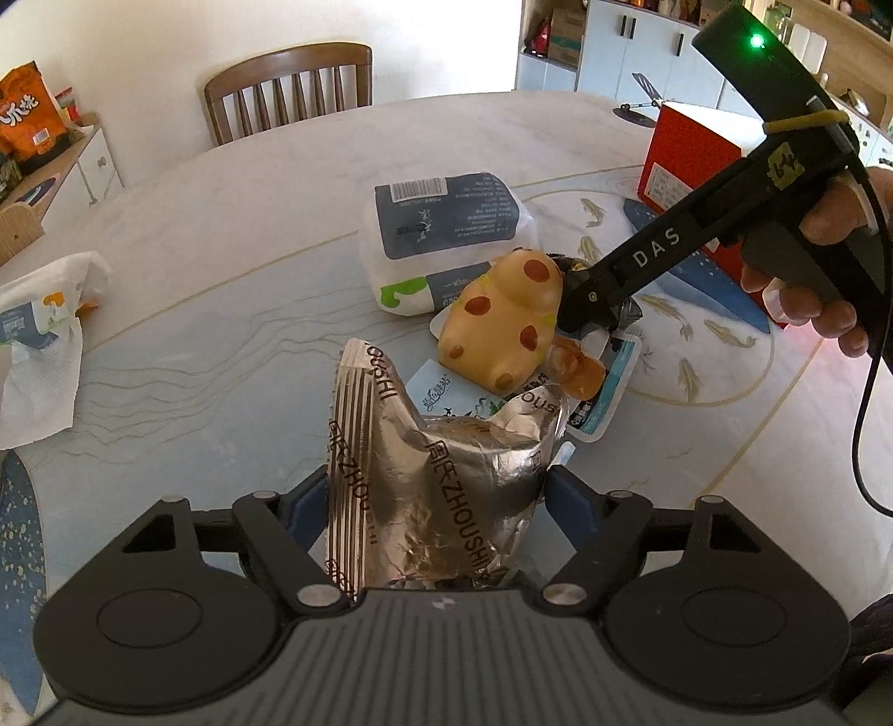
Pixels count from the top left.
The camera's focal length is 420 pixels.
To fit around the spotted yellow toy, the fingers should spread 1.9 inches.
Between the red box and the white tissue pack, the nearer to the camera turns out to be the white tissue pack.
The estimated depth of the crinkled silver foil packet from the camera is 4.7 inches.
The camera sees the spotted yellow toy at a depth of 7.1 inches.
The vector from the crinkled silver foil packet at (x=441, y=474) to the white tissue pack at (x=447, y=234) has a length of 6.3 inches.
